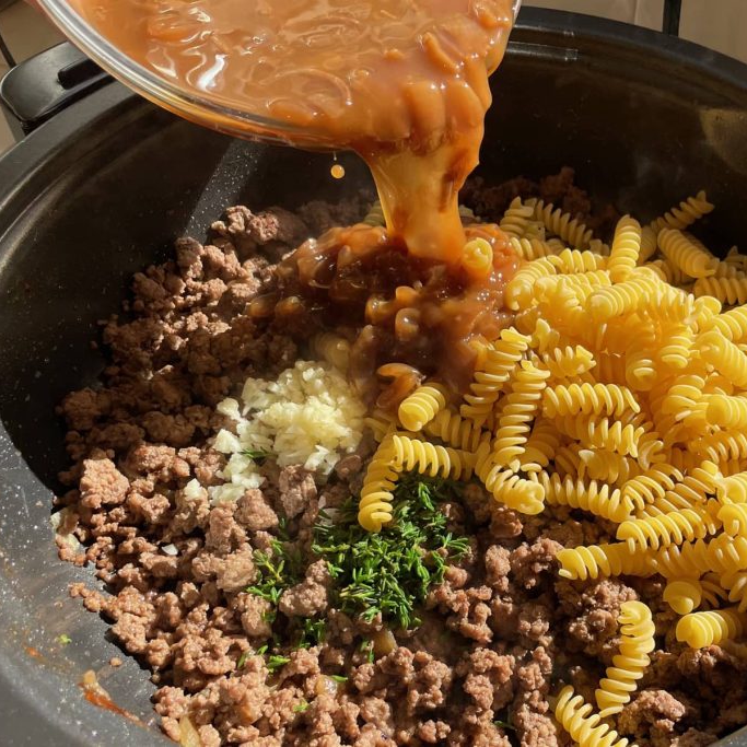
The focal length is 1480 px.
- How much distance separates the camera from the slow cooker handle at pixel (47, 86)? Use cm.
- 55.0cm.
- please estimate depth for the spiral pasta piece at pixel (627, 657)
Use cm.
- 48.2cm.
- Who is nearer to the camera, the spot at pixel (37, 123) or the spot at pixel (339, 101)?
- The spot at pixel (339, 101).
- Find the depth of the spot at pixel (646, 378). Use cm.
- 51.4cm.
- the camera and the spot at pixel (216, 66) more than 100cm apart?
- No.
